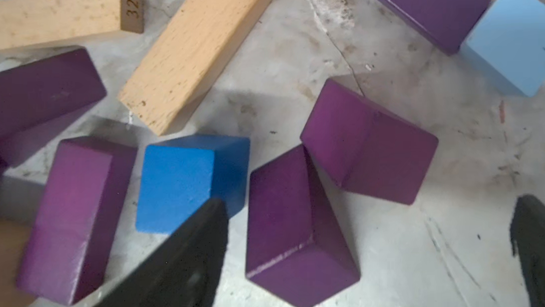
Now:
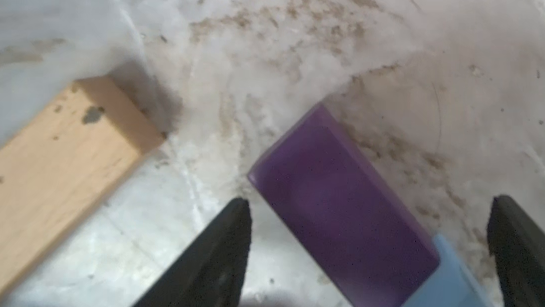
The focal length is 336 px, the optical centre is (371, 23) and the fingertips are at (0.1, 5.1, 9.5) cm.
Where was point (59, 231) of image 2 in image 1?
[238, 21]
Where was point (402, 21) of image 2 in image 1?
out of view
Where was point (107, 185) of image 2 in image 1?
out of view
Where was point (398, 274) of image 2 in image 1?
[465, 10]
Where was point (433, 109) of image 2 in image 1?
out of view
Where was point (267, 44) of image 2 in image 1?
out of view
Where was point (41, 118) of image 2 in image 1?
out of view
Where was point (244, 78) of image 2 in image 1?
out of view
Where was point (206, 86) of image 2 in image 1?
out of view
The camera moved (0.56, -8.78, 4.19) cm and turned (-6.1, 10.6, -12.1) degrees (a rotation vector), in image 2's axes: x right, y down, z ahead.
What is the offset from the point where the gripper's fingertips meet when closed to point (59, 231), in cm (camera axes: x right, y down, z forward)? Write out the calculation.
In image 1: (238, 21)
Lens distortion: small
With the camera's turn undone = (238, 21) rotated by (6.1, -10.6, 12.1) degrees = (166, -55)
Parallax in y = -55 - 231 = -286 px
Pixels from centre = -55 - 23 = -78 px
Depth = (focal length × move down - pixels from centre × move ahead) / parallax = (336 × (-8.78) - (-78) × 4.19) / (-286) = (-2950.08 - (-326.82)) / (-286) = -2623.26 / (-286) = 9.2 cm
Right of the camera ≈ -8.6 cm
Down from the camera ≈ 5.3 cm
From the fingertips = (right, down, depth) - fingertips = (-8.6, 5.3, 9.2) - (0.1, 5.1, 9.5) = (-8.7, 0.2, -0.3) cm
If I closed now, would that point be between the fingertips? no
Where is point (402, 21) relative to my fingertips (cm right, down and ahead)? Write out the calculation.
In image 1: out of view, so can't triangulate
Depth ≈ 12.5 cm
Right of the camera = (x - centre x) × depth / focal length = (402 - 371) × 12.5 / 336 = 1.2 cm
Down from the camera = (y - centre y) × depth / focal length = (21 - 23) × 12.5 / 336 = -0.1 cm
From the fingertips = (right, down, depth) - fingertips = (1.2, -0.1, 12.5) - (0.1, 5.1, 9.5) = (1.1, -5.2, 3.0) cm
If I closed now, would that point be between the fingertips? no
